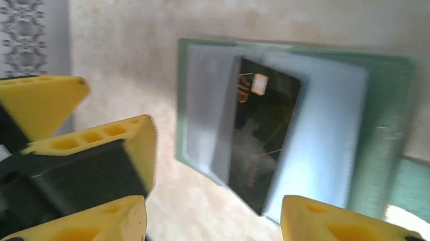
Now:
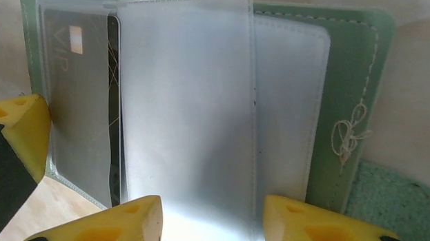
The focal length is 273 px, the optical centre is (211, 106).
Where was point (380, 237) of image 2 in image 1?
on the gripper
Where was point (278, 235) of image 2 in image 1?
on the gripper
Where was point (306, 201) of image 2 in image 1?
on the gripper
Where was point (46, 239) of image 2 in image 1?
on the gripper
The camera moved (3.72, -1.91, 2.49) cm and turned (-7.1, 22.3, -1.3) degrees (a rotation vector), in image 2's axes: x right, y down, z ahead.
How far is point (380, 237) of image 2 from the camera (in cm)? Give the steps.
Match in image 1: it moves with the camera, so can't triangulate
Depth by eye ~ 6.3 cm
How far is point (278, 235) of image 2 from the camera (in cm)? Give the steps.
Match in image 1: it moves with the camera, so can't triangulate
Depth by eye ~ 7.6 cm
